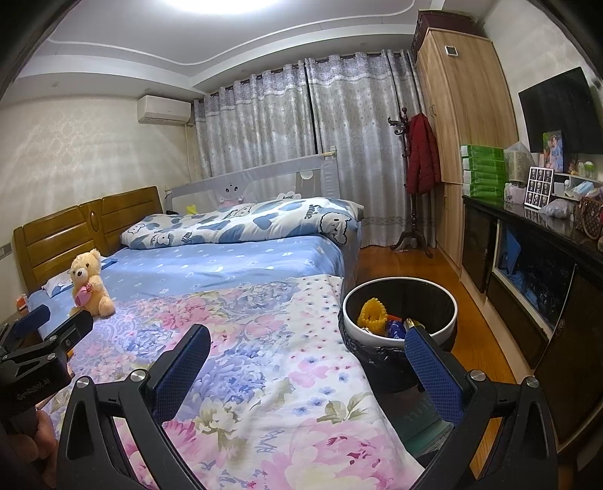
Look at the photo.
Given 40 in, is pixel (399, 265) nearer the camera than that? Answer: no
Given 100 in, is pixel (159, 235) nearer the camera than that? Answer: yes
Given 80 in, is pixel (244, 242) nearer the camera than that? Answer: yes
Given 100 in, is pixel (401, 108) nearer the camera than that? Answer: yes
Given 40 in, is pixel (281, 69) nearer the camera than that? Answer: no
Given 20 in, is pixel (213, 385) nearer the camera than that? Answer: yes
